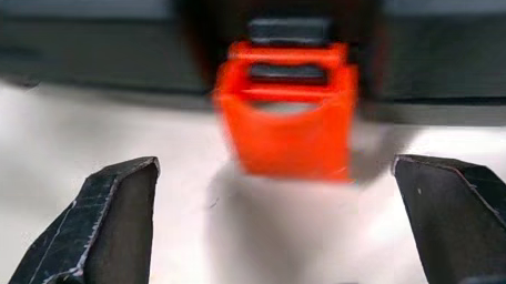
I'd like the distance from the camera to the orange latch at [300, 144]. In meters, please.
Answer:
0.089 meters
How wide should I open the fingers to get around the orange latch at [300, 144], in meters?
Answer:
0.025 meters
